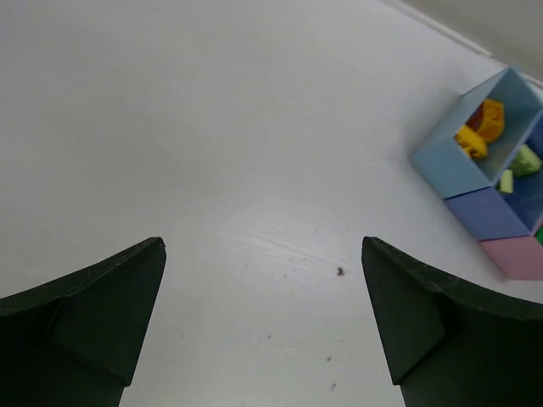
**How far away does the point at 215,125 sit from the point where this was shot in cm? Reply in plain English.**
As far as I can tell, the point at 215,125 is 36.0 cm from the camera.

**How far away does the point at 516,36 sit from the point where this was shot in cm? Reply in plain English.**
As far as I can tell, the point at 516,36 is 52.2 cm from the camera.

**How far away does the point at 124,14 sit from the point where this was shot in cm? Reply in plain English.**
As far as I can tell, the point at 124,14 is 35.2 cm from the camera.

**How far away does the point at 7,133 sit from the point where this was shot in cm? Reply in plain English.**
As far as I can tell, the point at 7,133 is 29.5 cm from the camera.

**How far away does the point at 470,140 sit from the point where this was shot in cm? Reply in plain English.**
As far as I can tell, the point at 470,140 is 42.8 cm from the camera.

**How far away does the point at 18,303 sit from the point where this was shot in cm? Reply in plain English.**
As far as I can tell, the point at 18,303 is 7.8 cm from the camera.

